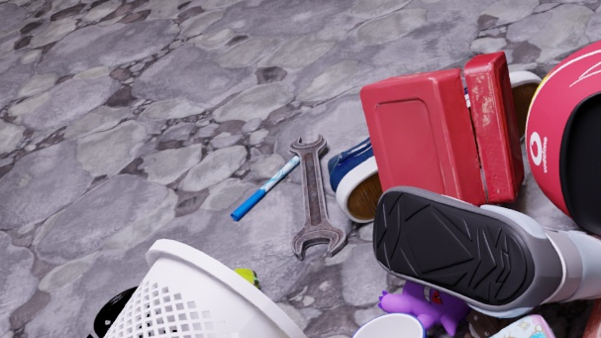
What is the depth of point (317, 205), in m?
1.172
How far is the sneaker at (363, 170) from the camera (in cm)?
113.0
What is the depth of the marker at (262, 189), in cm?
123.0
